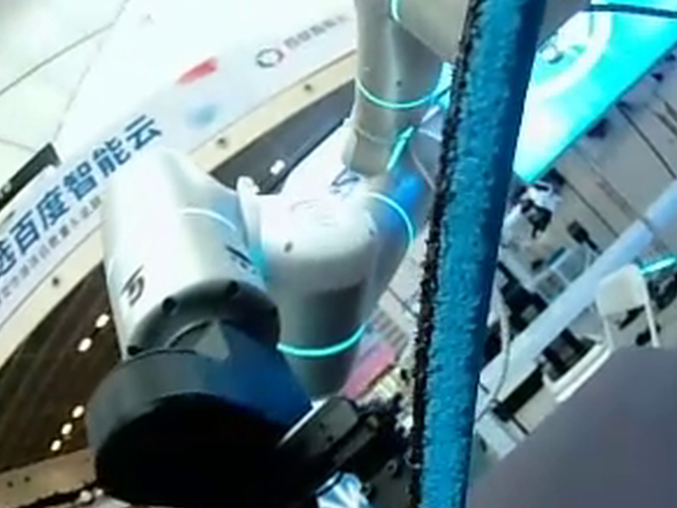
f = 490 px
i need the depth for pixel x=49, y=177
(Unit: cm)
749.3

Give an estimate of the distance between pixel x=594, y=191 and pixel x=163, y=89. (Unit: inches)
245.5

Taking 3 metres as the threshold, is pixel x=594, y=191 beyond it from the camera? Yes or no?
Yes

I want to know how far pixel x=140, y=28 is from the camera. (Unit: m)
6.201

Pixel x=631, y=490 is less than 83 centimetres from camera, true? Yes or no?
Yes

